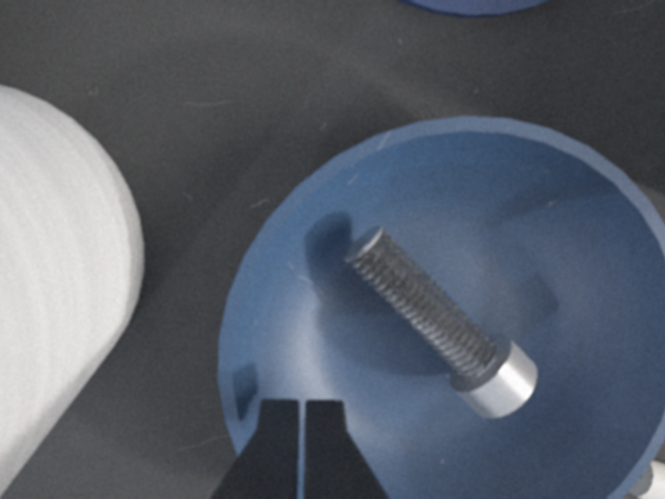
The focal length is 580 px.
Question: Is it more than 240 mm from the camera to the bolt at (445, 327)?
Answer: No.

Question: depth of the bowl at (509, 266)
In mm, please. Answer in a sentence.
Answer: From where the picture was taken, the bowl at (509, 266) is about 153 mm away.

Question: Distance of the spot at pixel (324, 376) from the lens? In mm, please. Answer in a sentence.
Answer: In this image, the depth of the spot at pixel (324, 376) is roughly 152 mm.

Question: Is the spot at pixel (269, 151) more than 260 mm from where the picture was taken?
Answer: No.

Question: Can you tell how far the spot at pixel (583, 200) is from the camera? In mm, please. Answer in a sentence.
Answer: Looking through the camera, the spot at pixel (583, 200) is about 137 mm away.

